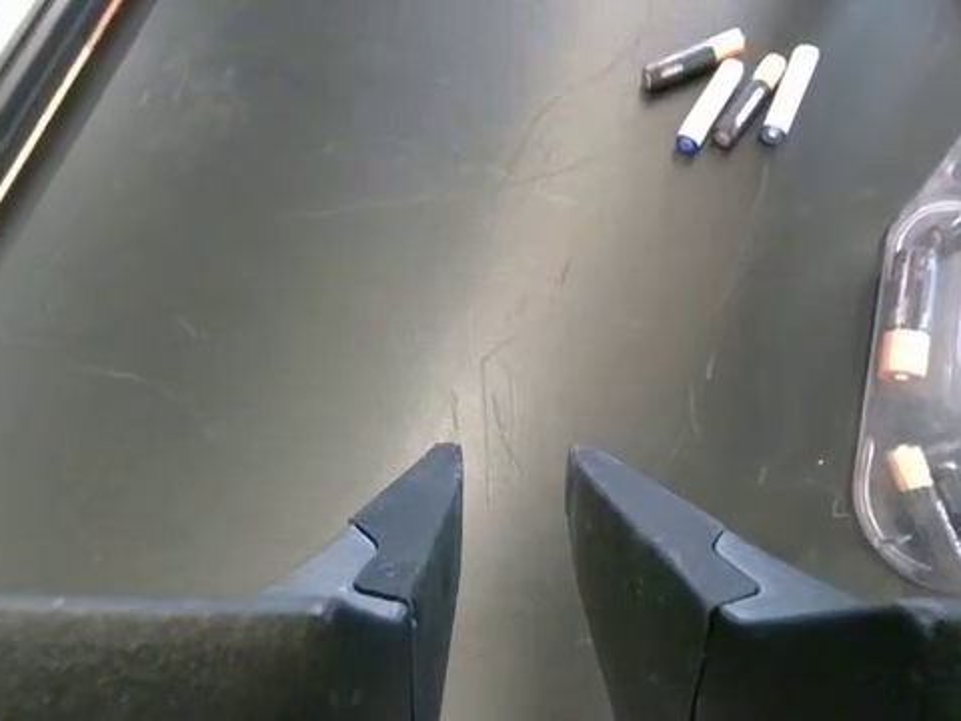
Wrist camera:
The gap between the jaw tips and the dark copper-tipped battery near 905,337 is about 198 millimetres.
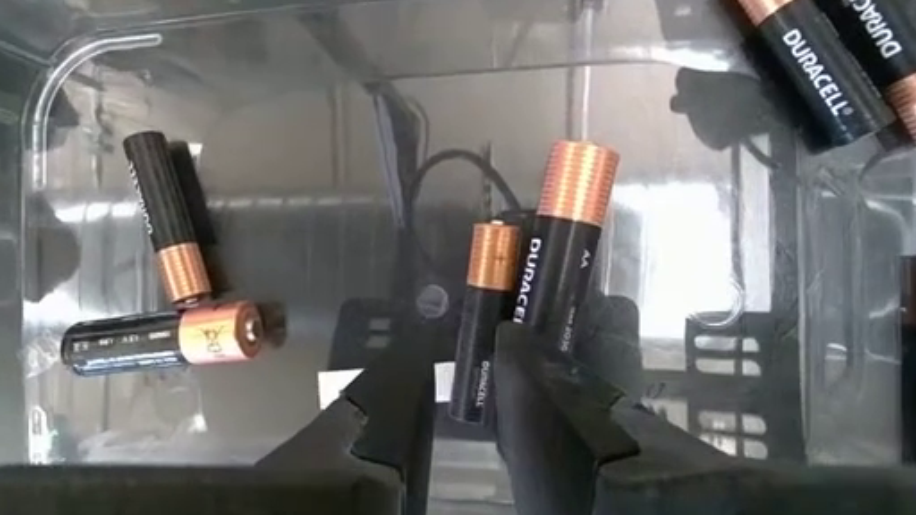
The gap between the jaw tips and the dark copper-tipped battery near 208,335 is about 69 millimetres.
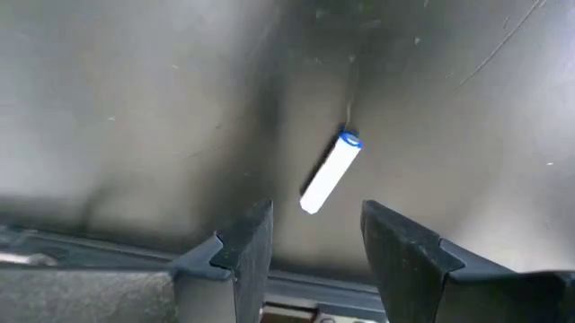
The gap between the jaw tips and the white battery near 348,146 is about 41 millimetres.
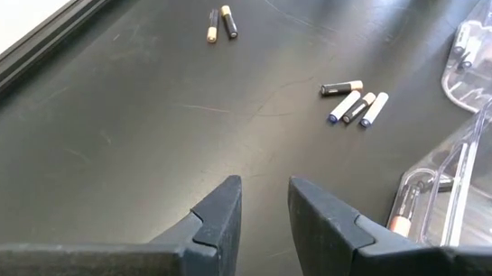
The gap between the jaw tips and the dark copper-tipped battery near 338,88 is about 232 millimetres.
